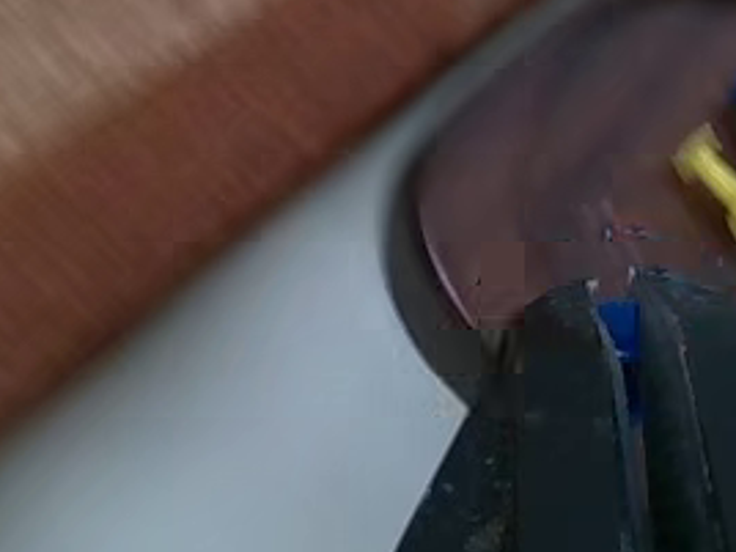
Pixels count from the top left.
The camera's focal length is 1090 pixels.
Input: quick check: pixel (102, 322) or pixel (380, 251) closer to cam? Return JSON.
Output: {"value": "pixel (102, 322)"}
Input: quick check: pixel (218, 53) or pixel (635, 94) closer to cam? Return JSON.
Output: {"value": "pixel (218, 53)"}
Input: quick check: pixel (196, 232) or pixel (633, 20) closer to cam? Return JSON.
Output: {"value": "pixel (196, 232)"}
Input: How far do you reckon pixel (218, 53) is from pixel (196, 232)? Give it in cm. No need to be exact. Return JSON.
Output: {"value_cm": 2}
